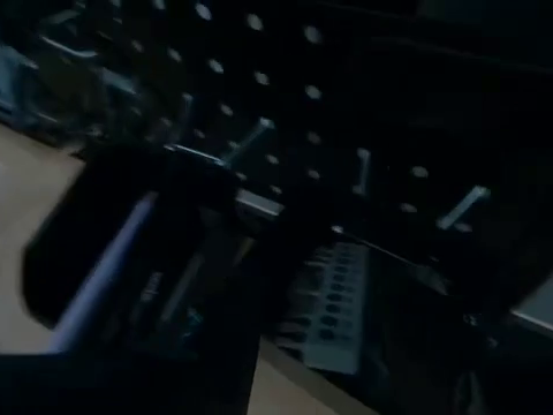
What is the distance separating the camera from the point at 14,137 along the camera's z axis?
441 millimetres

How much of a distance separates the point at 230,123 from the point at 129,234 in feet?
0.313

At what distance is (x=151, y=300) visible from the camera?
0.194 m

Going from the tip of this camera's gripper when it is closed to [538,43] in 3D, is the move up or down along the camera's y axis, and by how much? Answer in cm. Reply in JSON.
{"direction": "up", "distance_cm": 7.6}

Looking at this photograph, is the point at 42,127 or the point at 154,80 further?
the point at 42,127

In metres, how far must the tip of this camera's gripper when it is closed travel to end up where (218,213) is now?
0.134

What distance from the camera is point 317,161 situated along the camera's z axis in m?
0.234

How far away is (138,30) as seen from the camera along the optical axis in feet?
0.747

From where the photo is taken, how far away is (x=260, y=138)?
245 millimetres

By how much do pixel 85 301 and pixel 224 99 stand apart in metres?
0.140

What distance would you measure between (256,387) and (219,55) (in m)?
0.214

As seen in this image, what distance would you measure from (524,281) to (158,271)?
0.693 feet

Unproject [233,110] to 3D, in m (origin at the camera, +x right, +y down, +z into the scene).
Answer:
(-0.027, -0.062, 0.238)

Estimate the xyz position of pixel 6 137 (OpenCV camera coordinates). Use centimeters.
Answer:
(-31.8, -8.2, 44.2)

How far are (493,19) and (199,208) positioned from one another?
178mm

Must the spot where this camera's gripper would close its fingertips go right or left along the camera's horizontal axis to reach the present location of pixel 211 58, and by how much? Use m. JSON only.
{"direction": "left", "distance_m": 0.049}

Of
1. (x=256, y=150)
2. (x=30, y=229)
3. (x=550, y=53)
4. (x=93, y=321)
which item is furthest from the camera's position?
(x=30, y=229)

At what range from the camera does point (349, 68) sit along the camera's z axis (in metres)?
0.173

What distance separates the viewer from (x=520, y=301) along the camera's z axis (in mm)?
232

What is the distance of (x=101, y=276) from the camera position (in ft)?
0.670

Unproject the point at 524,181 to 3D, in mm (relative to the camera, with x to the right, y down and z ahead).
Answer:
(114, -12, 169)

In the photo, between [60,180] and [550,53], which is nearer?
[550,53]

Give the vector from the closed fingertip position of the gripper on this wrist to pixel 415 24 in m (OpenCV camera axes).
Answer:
(0.041, -0.089, 0.034)

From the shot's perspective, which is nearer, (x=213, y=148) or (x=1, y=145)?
(x=213, y=148)

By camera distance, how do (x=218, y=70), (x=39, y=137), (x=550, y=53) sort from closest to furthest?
(x=550, y=53) → (x=218, y=70) → (x=39, y=137)

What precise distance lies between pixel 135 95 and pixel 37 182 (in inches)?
7.64

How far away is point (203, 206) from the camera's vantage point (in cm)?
23.8
